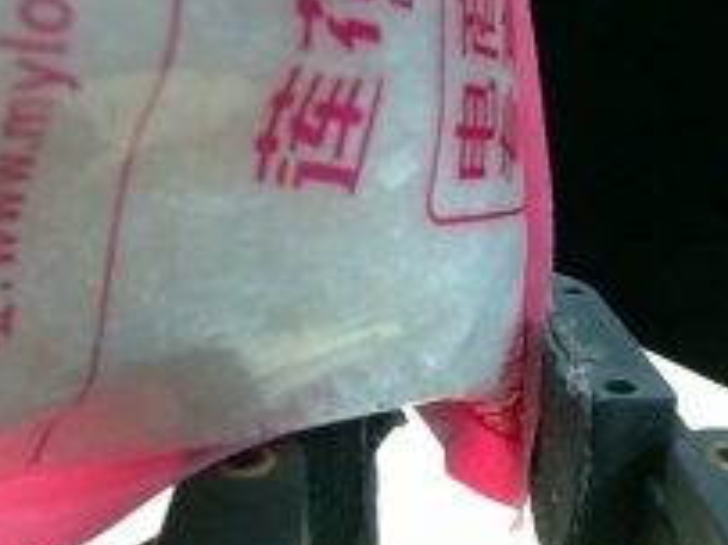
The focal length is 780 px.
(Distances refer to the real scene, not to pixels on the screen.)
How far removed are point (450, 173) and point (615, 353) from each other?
0.029 metres

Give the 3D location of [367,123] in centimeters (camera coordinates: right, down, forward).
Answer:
(0.0, -1.2, 6.5)

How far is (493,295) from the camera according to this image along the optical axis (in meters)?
0.079

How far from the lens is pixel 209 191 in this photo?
6.1cm

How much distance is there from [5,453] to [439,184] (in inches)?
1.68

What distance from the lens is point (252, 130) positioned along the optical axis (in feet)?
0.198

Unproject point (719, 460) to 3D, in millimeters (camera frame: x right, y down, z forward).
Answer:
(33, 17, 71)

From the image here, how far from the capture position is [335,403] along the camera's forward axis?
0.240ft

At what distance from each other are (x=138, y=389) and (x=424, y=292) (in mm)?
27

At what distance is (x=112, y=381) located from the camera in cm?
6.3

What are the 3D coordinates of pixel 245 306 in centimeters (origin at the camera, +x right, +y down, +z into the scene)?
(-1.0, 0.3, 6.6)

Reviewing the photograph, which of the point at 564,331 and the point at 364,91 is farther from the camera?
the point at 564,331

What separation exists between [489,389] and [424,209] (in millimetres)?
24

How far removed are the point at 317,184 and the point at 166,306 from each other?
1.6 centimetres

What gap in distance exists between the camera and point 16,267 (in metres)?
0.056

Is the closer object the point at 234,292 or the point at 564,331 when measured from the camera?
the point at 234,292

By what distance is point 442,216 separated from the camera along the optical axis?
0.072m

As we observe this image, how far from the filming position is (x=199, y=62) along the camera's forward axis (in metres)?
0.056

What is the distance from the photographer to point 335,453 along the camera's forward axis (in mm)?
78

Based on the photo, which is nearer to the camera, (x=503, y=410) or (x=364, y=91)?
(x=364, y=91)
